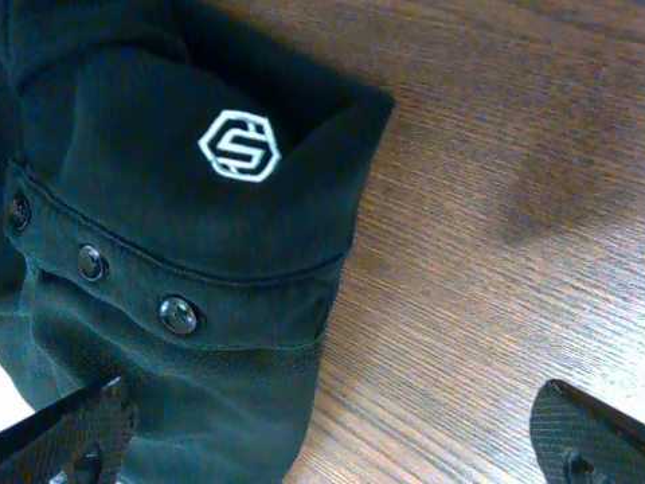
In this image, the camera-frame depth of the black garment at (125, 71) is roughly 13.6 cm.
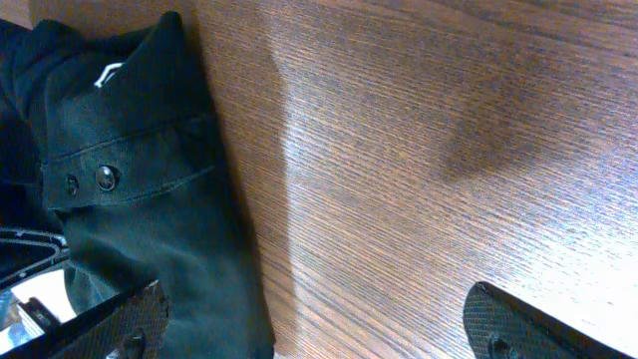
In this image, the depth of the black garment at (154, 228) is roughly 16.6 cm.
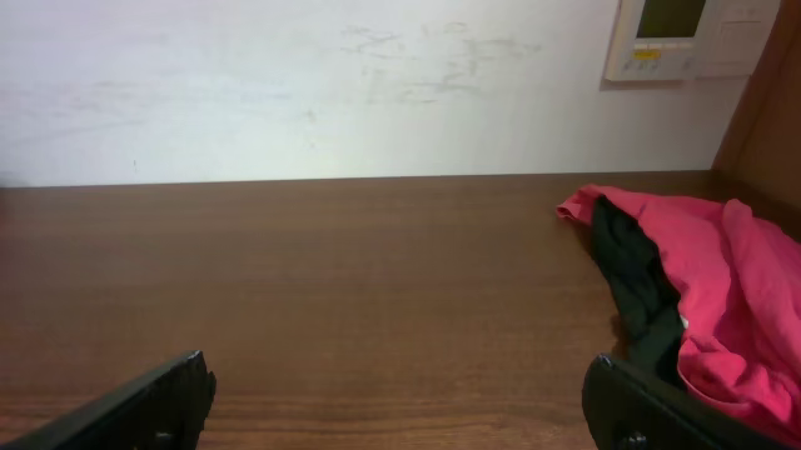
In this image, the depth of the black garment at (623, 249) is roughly 39.7 cm.
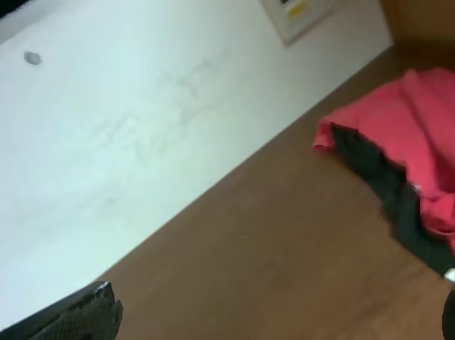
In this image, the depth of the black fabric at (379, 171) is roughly 45.0 cm.
